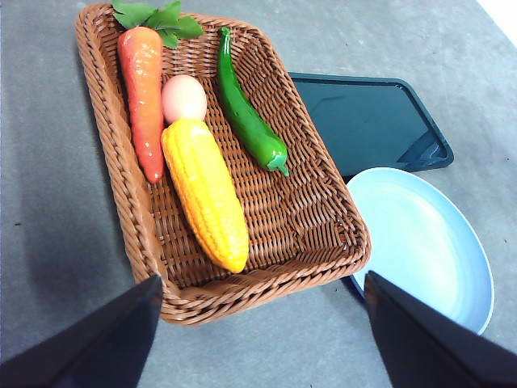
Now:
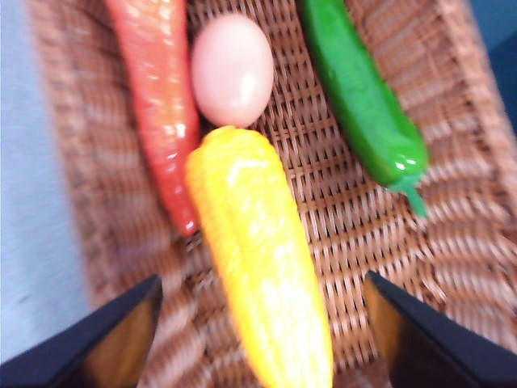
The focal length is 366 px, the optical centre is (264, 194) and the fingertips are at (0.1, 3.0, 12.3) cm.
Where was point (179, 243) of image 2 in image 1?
[146, 192]
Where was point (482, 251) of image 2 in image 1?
[318, 197]
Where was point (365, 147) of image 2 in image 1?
[256, 146]
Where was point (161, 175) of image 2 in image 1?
[143, 144]
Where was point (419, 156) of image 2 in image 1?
[283, 149]
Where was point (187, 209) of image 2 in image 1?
[155, 166]
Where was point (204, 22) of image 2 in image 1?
[169, 78]
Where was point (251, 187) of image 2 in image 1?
[203, 143]
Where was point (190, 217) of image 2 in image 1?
[156, 171]
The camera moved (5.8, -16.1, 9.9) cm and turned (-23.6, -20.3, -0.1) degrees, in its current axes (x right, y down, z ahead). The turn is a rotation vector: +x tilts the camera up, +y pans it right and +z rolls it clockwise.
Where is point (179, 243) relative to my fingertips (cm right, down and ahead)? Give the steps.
In image 1: (146, 192)
Lens distortion: small
With the camera's turn undone = (146, 192) rotated by (23.6, 20.3, 0.1) degrees = (277, 34)
Disparity in y = 34 - 243 = -209 px
Pixels from centre = 34 - 194 = -160 px
Depth = (focal length · move down - pixels from centre · move ahead) / disparity = (366 · (-16.1) - (-160) · 9.9) / (-209) = (-5892.6 - (-1584)) / (-209) = -4308.6 / (-209) = 20.6 cm
Right of the camera = (x - centre x) · depth / focal length = (179 - 264) · 20.6 / 366 = -4.8 cm
Down from the camera = (y - centre y) · depth / focal length = (243 - 194) · 20.6 / 366 = 2.8 cm
Offset = (right, down, depth) - fingertips = (-4.8, 2.8, 20.6) - (0.1, 3.0, 12.3) = (-4.9, -0.2, 8.3) cm
Between the fingers? no
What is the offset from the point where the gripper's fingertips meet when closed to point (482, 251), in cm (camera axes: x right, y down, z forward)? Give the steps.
In image 1: (318, 197)
Lens distortion: small
With the camera's turn undone = (318, 197) rotated by (23.6, 20.3, 0.1) degrees = (479, 25)
Disparity in y = 25 - 251 = -226 px
Pixels from centre = 25 - 194 = -169 px
Depth = (focal length · move down - pixels from centre · move ahead) / disparity = (366 · (-16.1) - (-169) · 9.9) / (-226) = (-5892.6 - (-1673.1)) / (-226) = -4219.5 / (-226) = 18.7 cm
Right of the camera = (x - centre x) · depth / focal length = (482 - 264) · 18.7 / 366 = 11.1 cm
Down from the camera = (y - centre y) · depth / focal length = (251 - 194) · 18.7 / 366 = 2.9 cm
Offset = (right, down, depth) - fingertips = (11.1, 2.9, 18.7) - (0.1, 3.0, 12.3) = (11.0, -0.1, 6.4) cm
Between the fingers? no
